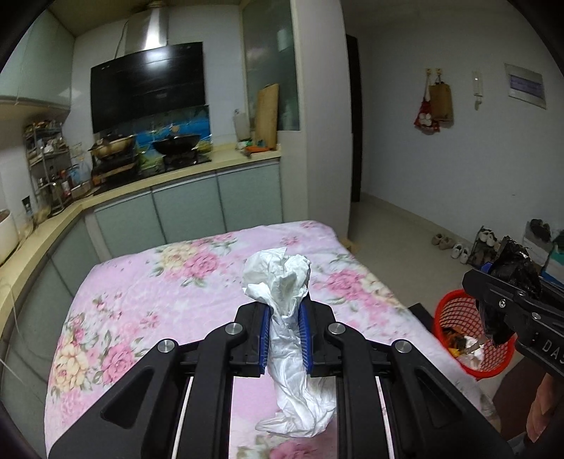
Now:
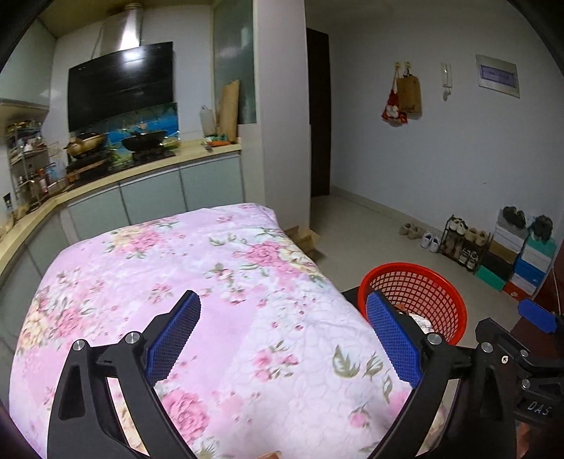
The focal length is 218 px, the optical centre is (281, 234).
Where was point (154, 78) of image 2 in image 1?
[184, 79]
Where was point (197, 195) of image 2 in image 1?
[235, 203]
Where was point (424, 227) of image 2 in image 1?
[454, 238]
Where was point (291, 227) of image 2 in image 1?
hidden
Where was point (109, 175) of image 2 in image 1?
[140, 180]
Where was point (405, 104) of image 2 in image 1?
[438, 112]
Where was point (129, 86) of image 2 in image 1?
[157, 87]
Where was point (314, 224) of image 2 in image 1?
[350, 233]
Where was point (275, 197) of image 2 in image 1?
[317, 207]
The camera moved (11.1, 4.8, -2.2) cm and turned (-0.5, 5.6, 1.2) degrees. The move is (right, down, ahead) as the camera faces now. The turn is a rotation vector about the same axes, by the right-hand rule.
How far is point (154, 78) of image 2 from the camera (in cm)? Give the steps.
Same point in image 1: (184, 79)
Lens distortion: too large to triangulate
Depth ≈ 103.6 cm
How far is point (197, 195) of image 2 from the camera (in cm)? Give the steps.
Same point in image 1: (235, 203)
Lens distortion: too large to triangulate
Depth ≈ 121.1 cm
